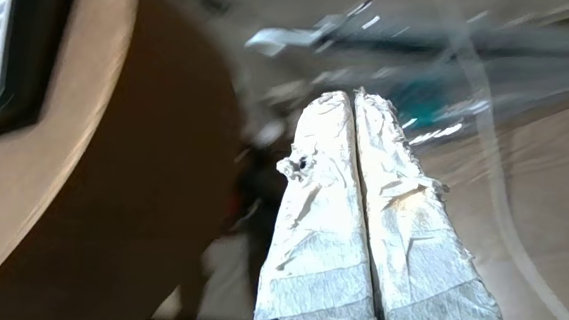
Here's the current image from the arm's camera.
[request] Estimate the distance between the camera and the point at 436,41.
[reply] 0.698 meters
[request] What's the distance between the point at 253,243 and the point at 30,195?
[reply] 0.642 meters
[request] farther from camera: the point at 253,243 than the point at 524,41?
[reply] yes
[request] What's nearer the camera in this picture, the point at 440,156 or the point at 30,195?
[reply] the point at 30,195
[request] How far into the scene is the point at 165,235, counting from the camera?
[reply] 0.366 meters
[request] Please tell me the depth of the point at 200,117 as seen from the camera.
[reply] 0.377 meters
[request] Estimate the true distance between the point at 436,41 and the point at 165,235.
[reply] 0.532 meters
